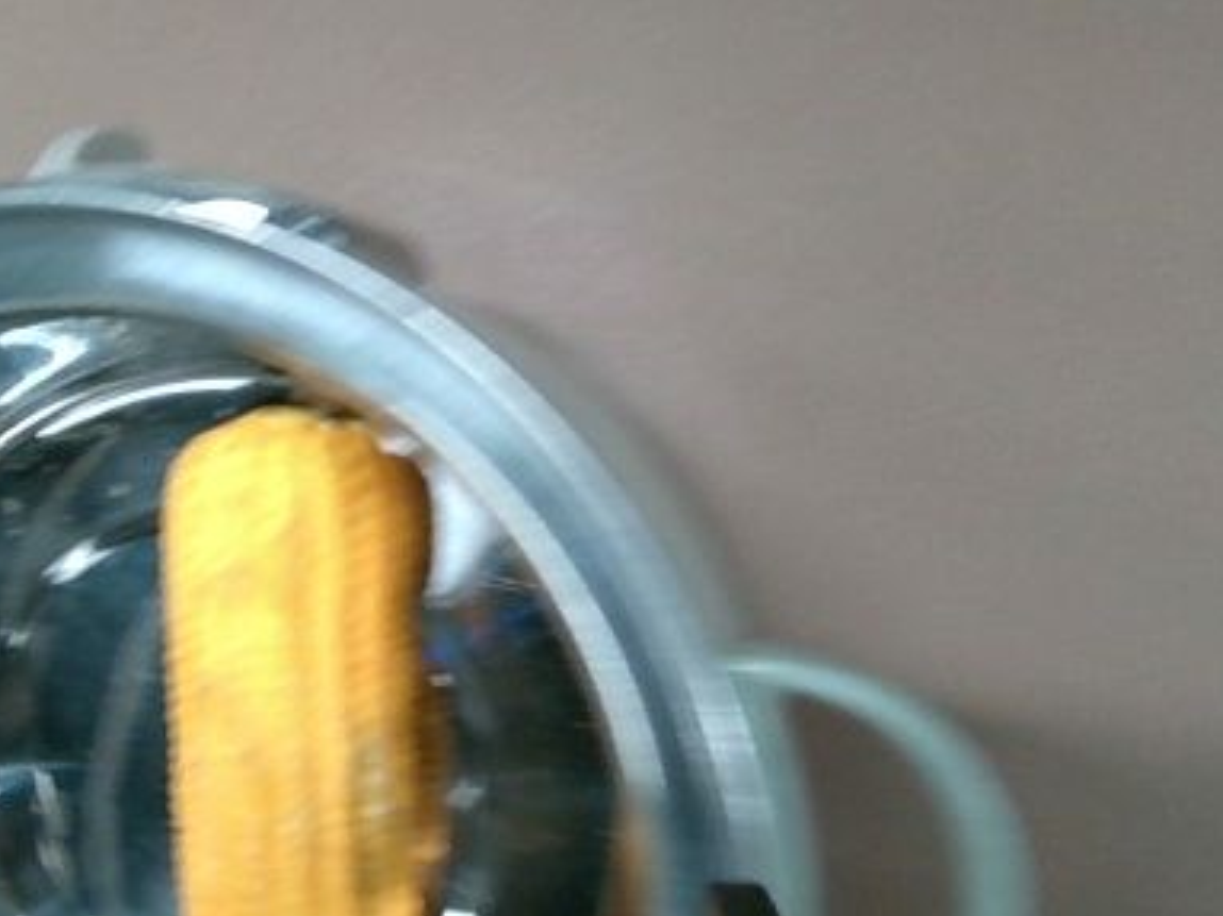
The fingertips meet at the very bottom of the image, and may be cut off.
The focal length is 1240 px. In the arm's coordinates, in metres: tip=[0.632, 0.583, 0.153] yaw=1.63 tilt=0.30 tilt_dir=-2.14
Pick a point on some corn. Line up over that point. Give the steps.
Corn: pixel (311, 735)
Where the gripper would land: (421, 837)
Offset right in the image ≈ -0.016 m
Offset up in the image ≈ 0.017 m
Image right, in the arm's axes = (cos(yaw), sin(yaw)) = (cos(1.63), sin(1.63)) = (-0.059, 0.998)
Image up, in the arm's axes = (-sin(yaw), cos(yaw)) = (-0.998, -0.059)
Move = offset right * image right + offset up * image up = -0.016 * (-0.059, 0.998) + 0.017 * (-0.998, -0.059) = (-0.016, -0.017) m
Target = tip + move = (0.632, 0.583) + (-0.016, -0.017) = (0.616, 0.566) m
Distance to move = sqrt((-0.016)^2 + (-0.017)^2) = 0.023 m
Lined up already (within 0.02 m)? 0.023 >= 0.02, so no
